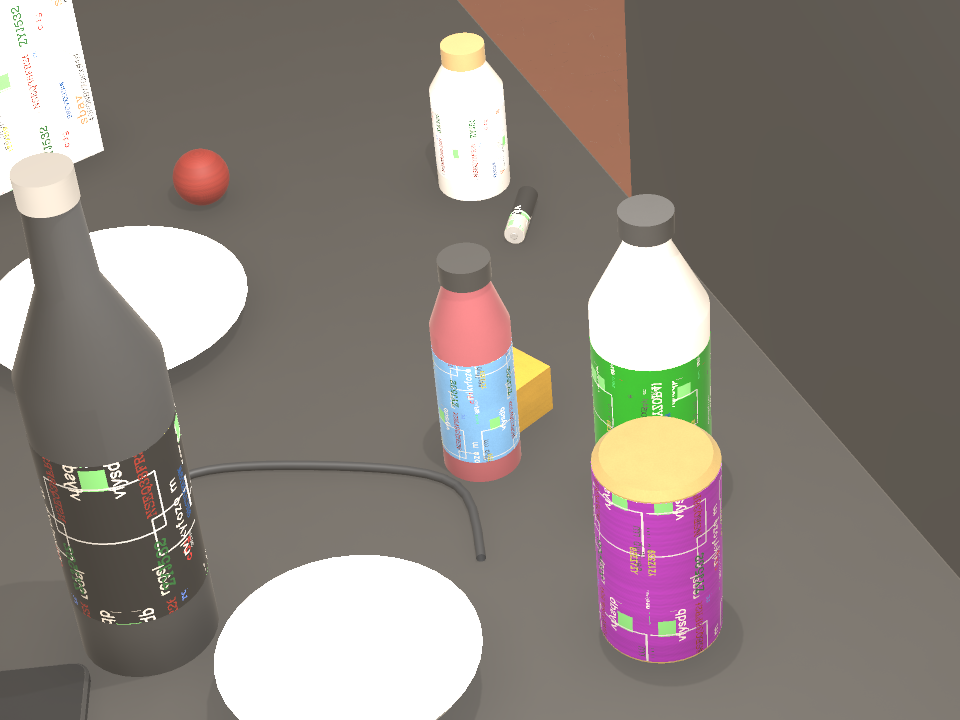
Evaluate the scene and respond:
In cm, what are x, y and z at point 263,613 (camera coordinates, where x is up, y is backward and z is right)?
(-13.7, -115.6, -11.7)

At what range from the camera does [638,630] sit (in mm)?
1119

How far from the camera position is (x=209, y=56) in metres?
1.68

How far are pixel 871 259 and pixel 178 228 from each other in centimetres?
60.8

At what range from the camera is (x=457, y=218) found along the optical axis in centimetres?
147.9

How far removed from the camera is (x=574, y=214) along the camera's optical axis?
1.47 m

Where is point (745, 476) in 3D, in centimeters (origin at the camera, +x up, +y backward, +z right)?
(-6.8, -124.7, 15.4)

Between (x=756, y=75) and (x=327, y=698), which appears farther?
(x=756, y=75)

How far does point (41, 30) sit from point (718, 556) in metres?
0.67

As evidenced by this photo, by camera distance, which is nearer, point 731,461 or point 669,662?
point 669,662

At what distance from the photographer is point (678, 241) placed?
86.14 inches

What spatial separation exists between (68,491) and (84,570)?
0.06m

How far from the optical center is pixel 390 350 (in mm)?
1367

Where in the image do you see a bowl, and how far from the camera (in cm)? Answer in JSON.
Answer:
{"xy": [349, 644], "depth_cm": 115.8}

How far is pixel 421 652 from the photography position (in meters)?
1.15

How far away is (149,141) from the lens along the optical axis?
158.9 cm

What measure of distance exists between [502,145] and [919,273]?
41.3cm

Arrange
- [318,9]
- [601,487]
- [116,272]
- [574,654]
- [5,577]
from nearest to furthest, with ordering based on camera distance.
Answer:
[601,487]
[574,654]
[5,577]
[116,272]
[318,9]
